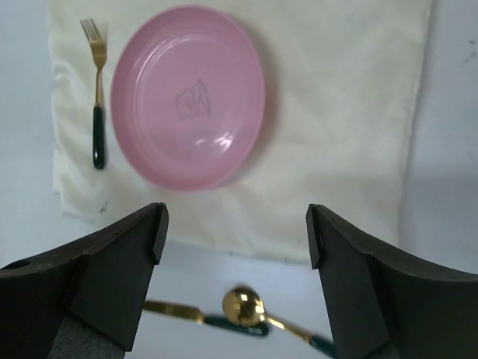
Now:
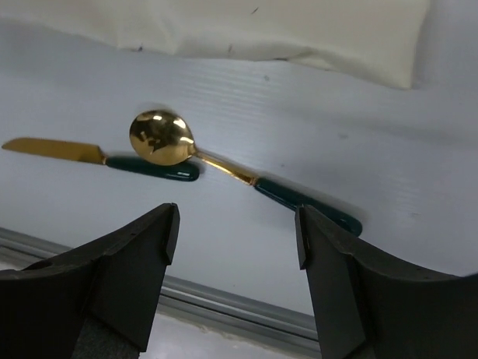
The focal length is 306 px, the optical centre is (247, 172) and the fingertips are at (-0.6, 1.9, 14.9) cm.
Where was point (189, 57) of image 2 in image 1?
[261, 259]
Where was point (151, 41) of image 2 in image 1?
[237, 249]
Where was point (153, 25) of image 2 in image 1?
[238, 241]
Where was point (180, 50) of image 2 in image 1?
[255, 255]
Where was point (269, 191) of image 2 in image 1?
[320, 346]
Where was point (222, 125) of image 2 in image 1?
[284, 300]
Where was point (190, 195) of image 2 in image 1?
[263, 346]
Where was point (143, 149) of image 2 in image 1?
[231, 315]
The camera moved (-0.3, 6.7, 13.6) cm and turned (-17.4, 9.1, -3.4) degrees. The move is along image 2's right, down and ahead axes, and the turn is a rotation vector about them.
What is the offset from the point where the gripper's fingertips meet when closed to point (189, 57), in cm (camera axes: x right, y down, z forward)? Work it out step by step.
Match in image 1: (261, 259)
Lens distortion: small
With the camera's turn undone = (261, 259) rotated by (17.4, -9.1, 3.4) degrees = (210, 163)
Parallax in y = 163 − 57 = 106 px
Pixels from centre = 163 − 172 = -9 px
Depth = (focal length × move down − pixels from centre × move ahead) / parallax = (306 × 6.7 − (-9) × 13.6) / 106 = (2050.2 − (-122.4)) / 106 = 2172.6 / 106 = 20.5 cm
Right of the camera = (x − centre x) × depth / focal length = (189 − 247) × 20.5 / 306 = -3.9 cm
Down from the camera = (y − centre y) × depth / focal length = (57 − 172) × 20.5 / 306 = -7.7 cm
Offset = (right, down, depth) − fingertips = (-3.9, -7.7, 20.5) − (-0.6, 1.9, 14.9) = (-3.3, -9.6, 5.6) cm
Between the fingers? no
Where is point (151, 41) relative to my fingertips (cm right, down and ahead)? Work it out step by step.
Match in image 1: (237, 249)
Lens distortion: small
With the camera's turn undone = (237, 249) rotated by (17.4, -9.1, 3.4) degrees = (187, 153)
Parallax in y = 153 − 41 = 112 px
Pixels from centre = 153 − 172 = -19 px
Depth = (focal length × move down − pixels from centre × move ahead) / parallax = (306 × 6.7 − (-19) × 13.6) / 112 = (2050.2 − (-258.4)) / 112 = 2308.6 / 112 = 20.6 cm
Right of the camera = (x − centre x) × depth / focal length = (151 − 247) × 20.6 / 306 = -6.5 cm
Down from the camera = (y − centre y) × depth / focal length = (41 − 172) × 20.6 / 306 = -8.8 cm
Offset = (right, down, depth) − fingertips = (-6.5, -8.8, 20.6) − (-0.6, 1.9, 14.9) = (-5.9, -10.7, 5.7) cm
Between the fingers? no
